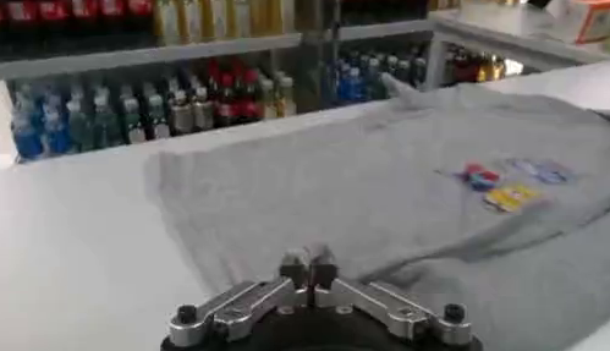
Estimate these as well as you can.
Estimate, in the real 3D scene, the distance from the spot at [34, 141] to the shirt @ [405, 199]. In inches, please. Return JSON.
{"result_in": 43.6}
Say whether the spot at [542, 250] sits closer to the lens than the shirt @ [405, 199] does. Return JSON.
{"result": true}
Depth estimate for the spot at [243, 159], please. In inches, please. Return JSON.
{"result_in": 17.7}
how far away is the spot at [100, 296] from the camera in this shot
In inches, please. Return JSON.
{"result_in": 10.9}
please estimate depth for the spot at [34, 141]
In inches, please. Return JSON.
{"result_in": 42.7}
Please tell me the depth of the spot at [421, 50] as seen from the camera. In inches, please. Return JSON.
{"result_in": 65.3}
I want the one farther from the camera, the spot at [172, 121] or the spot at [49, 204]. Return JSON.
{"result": "spot at [172, 121]"}
